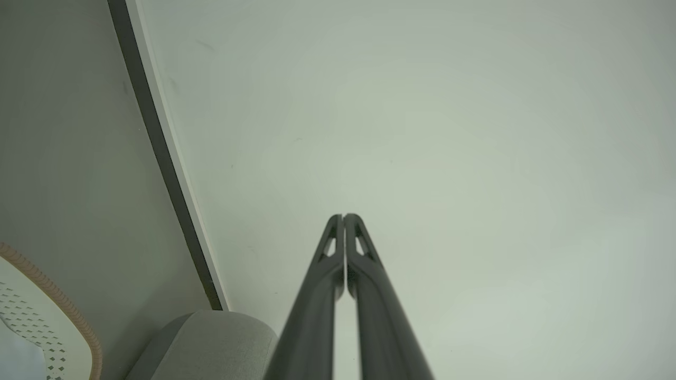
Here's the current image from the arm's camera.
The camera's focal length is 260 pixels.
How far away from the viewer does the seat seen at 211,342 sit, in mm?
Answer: Looking through the camera, the seat seen at 211,342 is about 589 mm away.
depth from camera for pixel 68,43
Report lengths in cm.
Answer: Pixel 68,43 sits 42.2 cm from the camera.
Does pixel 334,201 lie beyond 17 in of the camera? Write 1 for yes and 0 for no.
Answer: 1
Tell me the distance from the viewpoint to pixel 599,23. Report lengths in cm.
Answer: Pixel 599,23 sits 47.3 cm from the camera.
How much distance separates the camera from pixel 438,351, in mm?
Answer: From where the picture was taken, pixel 438,351 is about 1029 mm away.
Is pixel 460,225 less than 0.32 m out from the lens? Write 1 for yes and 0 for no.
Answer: 0
